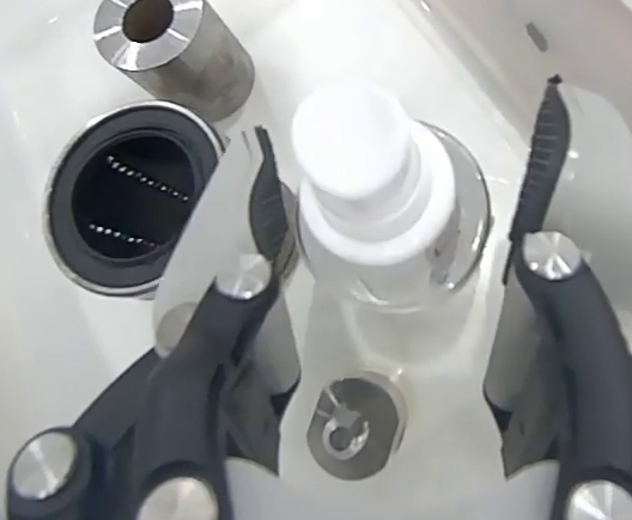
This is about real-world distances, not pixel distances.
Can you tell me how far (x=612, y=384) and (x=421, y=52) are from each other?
17.1cm

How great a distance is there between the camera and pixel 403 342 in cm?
20.1

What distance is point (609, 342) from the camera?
0.075m

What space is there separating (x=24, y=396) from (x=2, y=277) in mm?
44

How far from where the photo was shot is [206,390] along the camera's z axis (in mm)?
80

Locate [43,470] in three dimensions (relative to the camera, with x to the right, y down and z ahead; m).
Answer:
(-0.032, 0.024, 0.079)

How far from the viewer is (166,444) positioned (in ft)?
0.246

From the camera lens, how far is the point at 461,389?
7.71 inches

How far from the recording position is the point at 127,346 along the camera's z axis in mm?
226

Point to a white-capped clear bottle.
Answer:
(370, 203)

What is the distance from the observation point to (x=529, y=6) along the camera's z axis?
5.48 inches

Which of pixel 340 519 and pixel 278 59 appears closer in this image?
pixel 340 519

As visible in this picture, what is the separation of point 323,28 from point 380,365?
13.1 centimetres

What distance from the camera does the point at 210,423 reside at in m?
0.076

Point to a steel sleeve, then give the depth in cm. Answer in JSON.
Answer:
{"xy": [166, 38], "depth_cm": 18.1}

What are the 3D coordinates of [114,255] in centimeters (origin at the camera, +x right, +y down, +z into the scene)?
(-5.3, -0.2, 16.4)

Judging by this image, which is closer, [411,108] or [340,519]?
[340,519]

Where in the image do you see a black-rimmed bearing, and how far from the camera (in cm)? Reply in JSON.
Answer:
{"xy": [133, 208], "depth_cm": 17.9}
